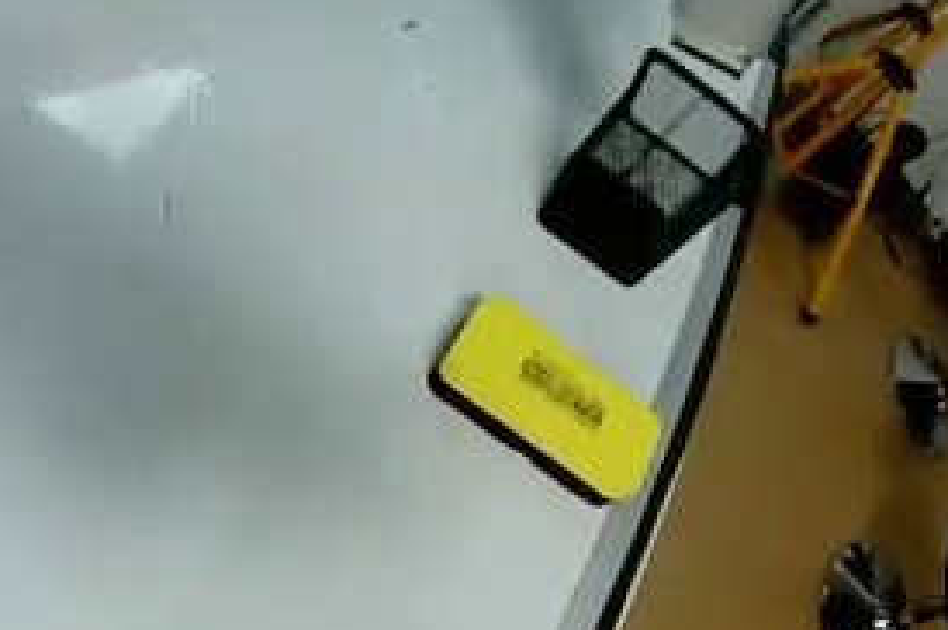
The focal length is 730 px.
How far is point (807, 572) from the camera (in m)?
1.395
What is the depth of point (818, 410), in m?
1.570
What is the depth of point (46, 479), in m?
0.270
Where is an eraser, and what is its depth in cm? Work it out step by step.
Position in the image: (551, 399)
Endpoints: (455, 333), (649, 472)
Apparent size = √((649 − 455)² + (472 − 333)²) = 239 px
Real size ≈ 11.3 cm
Depth = focal length × real size / apparent size = 730 × 11.3 / 239 = 34.5 cm
